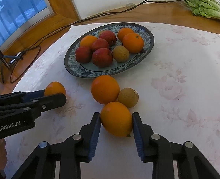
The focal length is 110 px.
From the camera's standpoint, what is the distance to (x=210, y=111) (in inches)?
3.88

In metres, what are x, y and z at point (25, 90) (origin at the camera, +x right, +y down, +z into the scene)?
(-0.210, 0.005, 0.228)

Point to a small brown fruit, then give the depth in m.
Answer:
(128, 97), 0.126 m

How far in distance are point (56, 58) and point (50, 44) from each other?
16.9 cm

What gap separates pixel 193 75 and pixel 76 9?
1.683ft

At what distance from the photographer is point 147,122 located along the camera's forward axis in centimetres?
12.2

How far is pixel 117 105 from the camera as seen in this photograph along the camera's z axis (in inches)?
4.43

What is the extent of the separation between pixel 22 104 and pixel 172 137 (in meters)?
0.168

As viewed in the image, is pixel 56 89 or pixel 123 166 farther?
pixel 56 89

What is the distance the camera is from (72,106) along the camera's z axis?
0.534 feet

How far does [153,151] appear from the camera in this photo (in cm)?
6.5

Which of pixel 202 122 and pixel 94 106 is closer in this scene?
pixel 202 122

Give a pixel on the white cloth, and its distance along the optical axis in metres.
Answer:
[199, 82], 0.125 metres

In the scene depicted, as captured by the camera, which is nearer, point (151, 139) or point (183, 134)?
point (151, 139)

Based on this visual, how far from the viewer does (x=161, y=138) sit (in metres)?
0.072

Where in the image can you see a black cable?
(98, 15)

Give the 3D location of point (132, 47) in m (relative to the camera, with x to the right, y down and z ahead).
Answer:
(0.034, -0.065, 0.165)

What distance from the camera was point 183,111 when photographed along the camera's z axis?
11.4 centimetres

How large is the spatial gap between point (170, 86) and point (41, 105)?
0.166 meters

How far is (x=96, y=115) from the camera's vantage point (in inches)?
4.48
